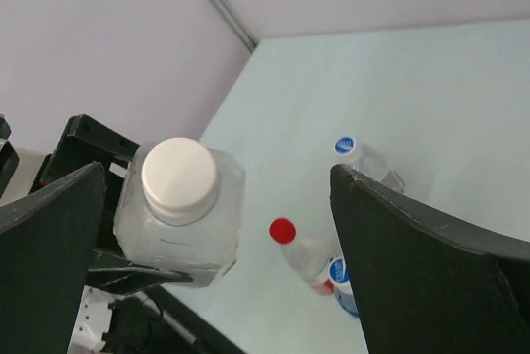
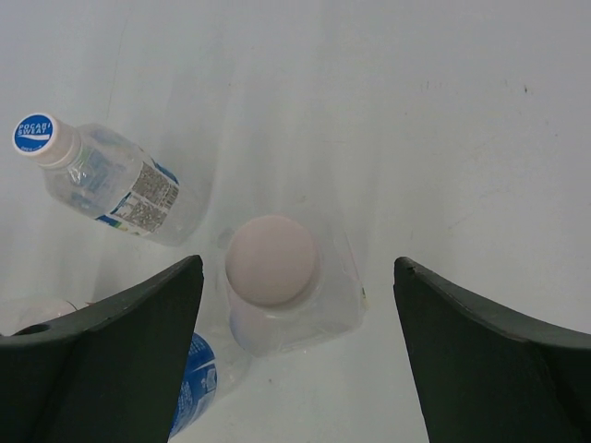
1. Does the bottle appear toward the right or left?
left
